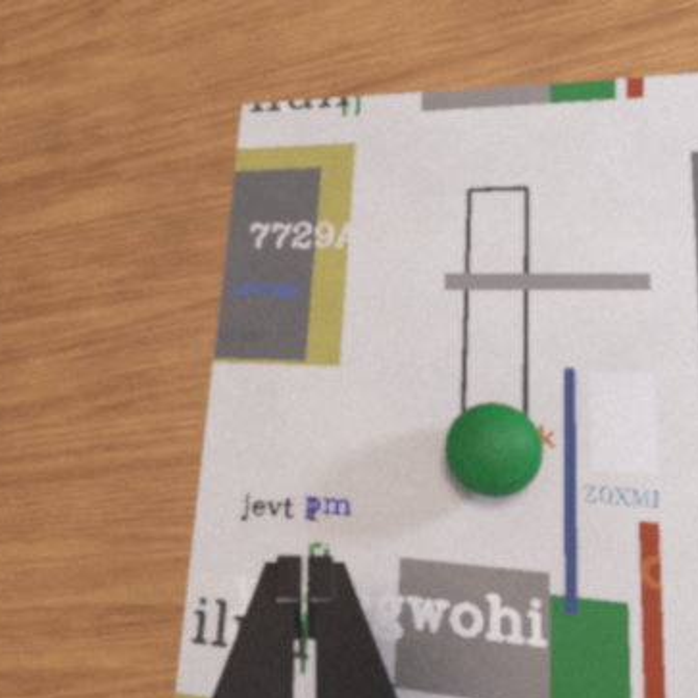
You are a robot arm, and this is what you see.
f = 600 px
[request] I need to center on the ball. Shift left or right?
[reply] Hmm, right.
[request] What's the approach-axis offset to the ball from the fingertips in mm?
[reply] Around 87 mm forward.
[request] The point at (x=287, y=337): nearer than 400 mm to the end effector's fingertips?
[reply] Yes
[request] Is the point at (x=118, y=452) rightward of where the gripper currently is?
[reply] No
[request] From fingertips to the point at (x=243, y=489), what's the distance in mm?
[reply] The fingertips are 151 mm from the point at (x=243, y=489).
[request] Teleop check — nudging the hand 400 mm forward, would it still be short of the point at (x=118, y=452)?
[reply] No
